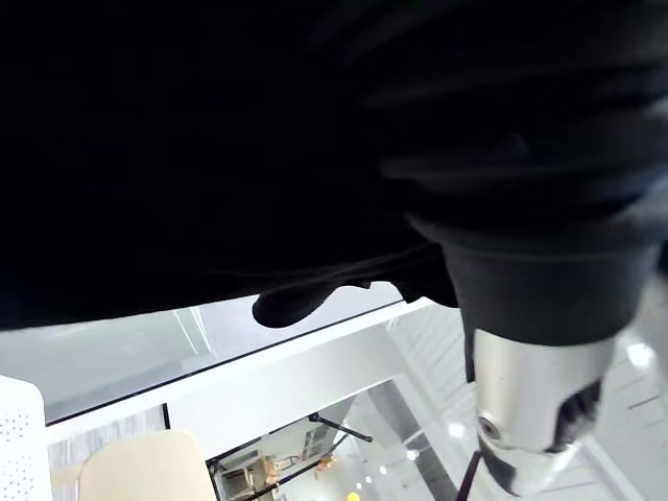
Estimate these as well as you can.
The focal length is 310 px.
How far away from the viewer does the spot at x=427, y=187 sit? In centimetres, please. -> 6.3 cm
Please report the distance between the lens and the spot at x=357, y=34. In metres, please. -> 0.051 m
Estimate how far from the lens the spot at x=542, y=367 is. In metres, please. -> 0.053 m
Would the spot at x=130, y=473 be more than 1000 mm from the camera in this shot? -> no
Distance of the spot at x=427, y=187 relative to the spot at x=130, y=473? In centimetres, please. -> 61.2 cm
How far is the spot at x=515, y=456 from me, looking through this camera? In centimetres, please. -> 6.8 cm
